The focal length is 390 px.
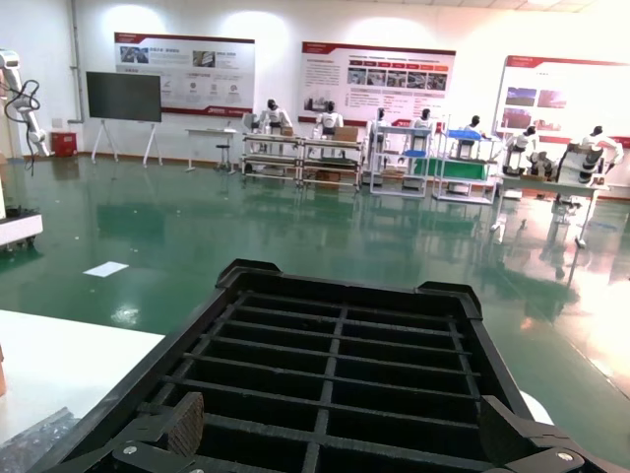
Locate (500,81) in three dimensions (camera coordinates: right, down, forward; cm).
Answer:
(273.0, -234.6, 569.1)

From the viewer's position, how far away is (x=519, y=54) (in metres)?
5.562

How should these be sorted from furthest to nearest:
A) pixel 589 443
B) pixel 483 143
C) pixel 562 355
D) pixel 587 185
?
pixel 483 143, pixel 587 185, pixel 562 355, pixel 589 443

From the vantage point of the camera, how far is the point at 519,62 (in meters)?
5.547

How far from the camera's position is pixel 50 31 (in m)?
6.043

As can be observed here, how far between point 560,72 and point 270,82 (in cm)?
431.4

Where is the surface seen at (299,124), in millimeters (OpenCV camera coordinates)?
(-282, -1863, 6287)

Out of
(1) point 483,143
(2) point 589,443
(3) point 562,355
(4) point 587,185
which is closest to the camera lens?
(2) point 589,443

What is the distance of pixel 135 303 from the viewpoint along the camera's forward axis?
2290 mm

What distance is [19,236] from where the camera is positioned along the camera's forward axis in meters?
2.816

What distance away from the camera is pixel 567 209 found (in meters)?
5.536

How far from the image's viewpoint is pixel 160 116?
6.363 m

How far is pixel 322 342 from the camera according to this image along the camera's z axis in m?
0.441

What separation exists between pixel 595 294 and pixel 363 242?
182.8 cm

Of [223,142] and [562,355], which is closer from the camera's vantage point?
[562,355]

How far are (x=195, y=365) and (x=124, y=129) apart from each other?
722.1 cm

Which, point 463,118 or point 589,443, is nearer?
point 589,443

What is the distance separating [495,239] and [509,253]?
40.5 centimetres

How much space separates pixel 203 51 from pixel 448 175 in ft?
14.195

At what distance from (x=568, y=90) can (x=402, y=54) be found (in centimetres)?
244.5

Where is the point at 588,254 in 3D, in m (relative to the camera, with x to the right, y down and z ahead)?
(2.640, 0.152, 3.718)

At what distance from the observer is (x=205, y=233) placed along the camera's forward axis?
11.780ft

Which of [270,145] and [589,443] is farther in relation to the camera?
[270,145]
